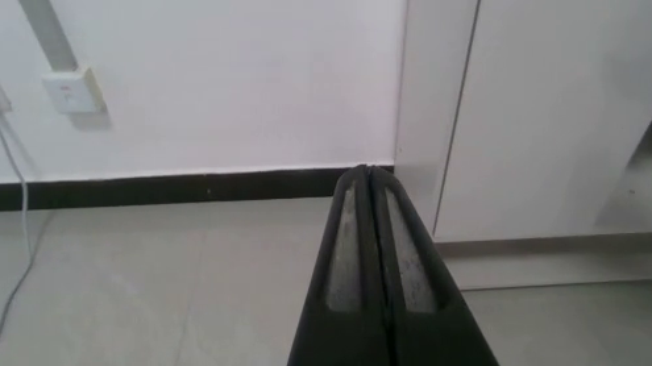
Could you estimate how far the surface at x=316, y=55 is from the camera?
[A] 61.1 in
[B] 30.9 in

B

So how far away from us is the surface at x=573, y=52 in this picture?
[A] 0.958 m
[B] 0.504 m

B

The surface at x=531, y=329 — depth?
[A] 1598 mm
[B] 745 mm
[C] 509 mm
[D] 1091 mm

B

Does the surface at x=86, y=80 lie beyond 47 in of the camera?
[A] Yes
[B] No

B

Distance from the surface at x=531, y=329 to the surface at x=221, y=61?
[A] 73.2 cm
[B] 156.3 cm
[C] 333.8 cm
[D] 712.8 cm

A

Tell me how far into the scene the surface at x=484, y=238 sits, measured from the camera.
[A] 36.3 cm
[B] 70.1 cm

B

